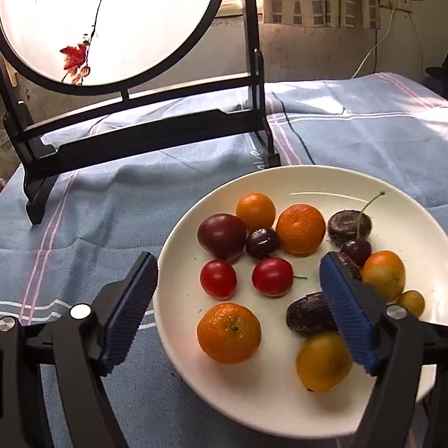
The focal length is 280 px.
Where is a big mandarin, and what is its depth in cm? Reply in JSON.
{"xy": [300, 228], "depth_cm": 22.4}
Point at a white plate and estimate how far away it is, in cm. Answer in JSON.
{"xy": [260, 393], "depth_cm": 14.7}
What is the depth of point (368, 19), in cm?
74.2
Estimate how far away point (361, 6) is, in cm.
72.7
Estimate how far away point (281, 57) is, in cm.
98.3
